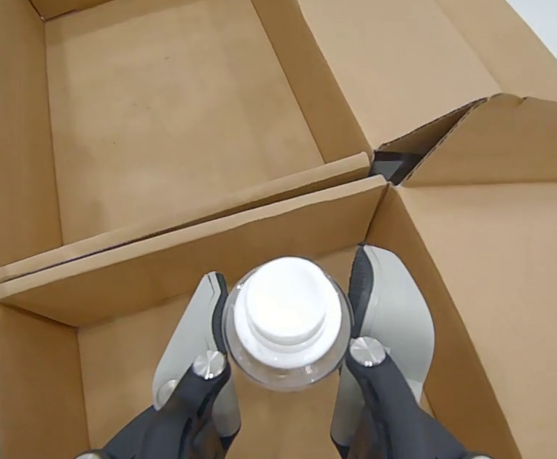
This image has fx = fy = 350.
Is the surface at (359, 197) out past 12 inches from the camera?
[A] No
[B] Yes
[A]
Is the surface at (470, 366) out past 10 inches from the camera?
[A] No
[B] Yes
[A]
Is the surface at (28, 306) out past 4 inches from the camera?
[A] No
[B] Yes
[B]
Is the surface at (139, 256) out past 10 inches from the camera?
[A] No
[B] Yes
[A]
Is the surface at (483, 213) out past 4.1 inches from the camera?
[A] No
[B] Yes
[B]
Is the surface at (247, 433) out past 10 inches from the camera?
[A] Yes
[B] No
[B]
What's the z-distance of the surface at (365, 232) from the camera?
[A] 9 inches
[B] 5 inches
[A]
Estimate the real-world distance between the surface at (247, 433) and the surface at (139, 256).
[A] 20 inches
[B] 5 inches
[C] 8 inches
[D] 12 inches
[B]
